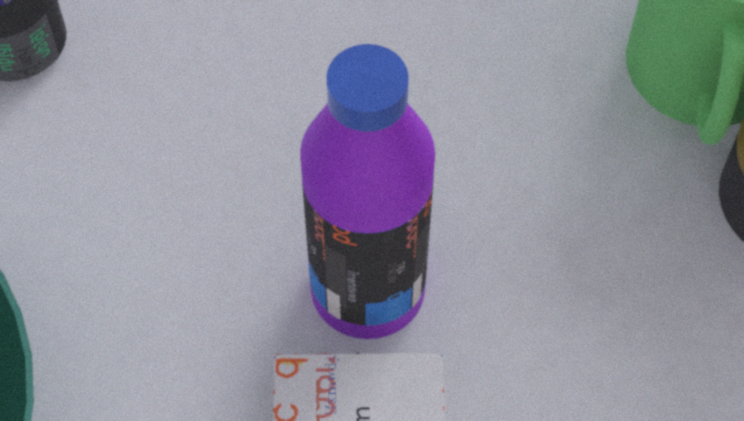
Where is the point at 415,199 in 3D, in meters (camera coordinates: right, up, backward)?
(0.017, 0.004, -0.563)

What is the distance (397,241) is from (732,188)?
183 millimetres

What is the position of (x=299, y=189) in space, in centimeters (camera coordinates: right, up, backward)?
(-3.5, 1.0, -69.8)

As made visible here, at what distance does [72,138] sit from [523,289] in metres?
0.233

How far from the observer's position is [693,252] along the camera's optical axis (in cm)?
68.2

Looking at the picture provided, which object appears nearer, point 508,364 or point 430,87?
point 508,364

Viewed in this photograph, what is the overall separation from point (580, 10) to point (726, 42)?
127mm

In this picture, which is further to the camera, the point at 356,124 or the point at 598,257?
the point at 598,257

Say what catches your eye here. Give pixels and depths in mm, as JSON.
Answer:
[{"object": "mug", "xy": [690, 61], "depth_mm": 676}]

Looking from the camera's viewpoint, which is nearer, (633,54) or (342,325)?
(342,325)

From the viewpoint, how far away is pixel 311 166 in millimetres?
558

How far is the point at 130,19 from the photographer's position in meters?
0.748

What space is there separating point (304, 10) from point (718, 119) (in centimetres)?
22.6

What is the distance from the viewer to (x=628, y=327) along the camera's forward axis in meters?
0.663

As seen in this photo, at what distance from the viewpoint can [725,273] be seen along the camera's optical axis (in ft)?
2.219

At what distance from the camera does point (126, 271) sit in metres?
0.676

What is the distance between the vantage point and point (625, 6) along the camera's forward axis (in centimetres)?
75.2

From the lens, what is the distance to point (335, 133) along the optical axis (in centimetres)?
53.9
